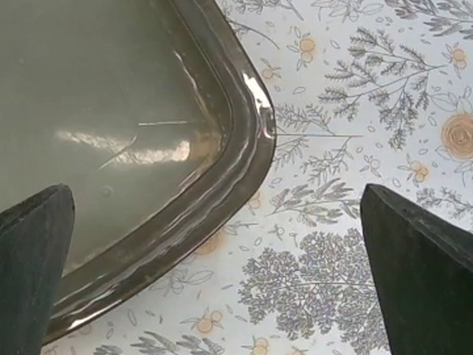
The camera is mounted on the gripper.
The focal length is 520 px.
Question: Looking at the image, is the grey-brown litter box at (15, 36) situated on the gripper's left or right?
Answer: left

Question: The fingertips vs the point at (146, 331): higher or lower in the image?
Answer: higher

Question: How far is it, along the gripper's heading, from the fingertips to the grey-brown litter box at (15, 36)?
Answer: 22 cm

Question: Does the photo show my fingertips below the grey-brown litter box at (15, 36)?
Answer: yes

